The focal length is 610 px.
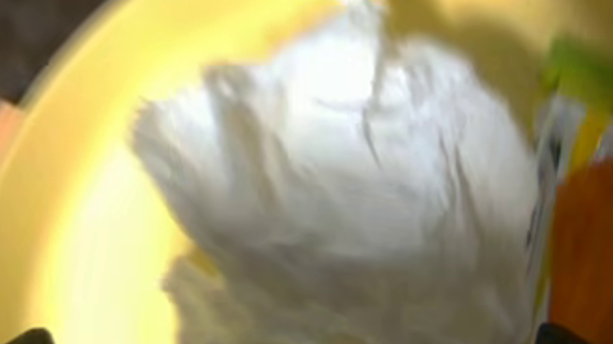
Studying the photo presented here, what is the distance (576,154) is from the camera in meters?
0.112

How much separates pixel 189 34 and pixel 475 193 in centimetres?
7.1

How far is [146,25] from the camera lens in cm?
12.8

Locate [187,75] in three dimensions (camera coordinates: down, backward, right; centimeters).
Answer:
(-2.2, -13.5, -2.7)

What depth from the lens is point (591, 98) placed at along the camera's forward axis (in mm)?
115

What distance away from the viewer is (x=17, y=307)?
0.127m

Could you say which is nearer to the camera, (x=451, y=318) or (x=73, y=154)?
(x=451, y=318)

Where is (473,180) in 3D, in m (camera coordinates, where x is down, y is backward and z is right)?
(0.001, -0.102, 0.028)

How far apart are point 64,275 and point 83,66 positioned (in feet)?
0.148

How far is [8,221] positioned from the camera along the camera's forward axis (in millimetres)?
124

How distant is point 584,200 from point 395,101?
0.040 meters

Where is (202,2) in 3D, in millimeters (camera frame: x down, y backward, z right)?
(-37, -131, -23)

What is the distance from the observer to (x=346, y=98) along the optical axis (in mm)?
102

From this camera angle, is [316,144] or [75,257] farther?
[75,257]

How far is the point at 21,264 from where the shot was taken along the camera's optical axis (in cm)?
12.7

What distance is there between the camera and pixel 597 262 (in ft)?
0.355

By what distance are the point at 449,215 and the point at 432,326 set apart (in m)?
0.019

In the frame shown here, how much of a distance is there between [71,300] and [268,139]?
0.199ft

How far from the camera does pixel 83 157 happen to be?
0.426 feet

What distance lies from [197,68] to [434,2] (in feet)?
0.178
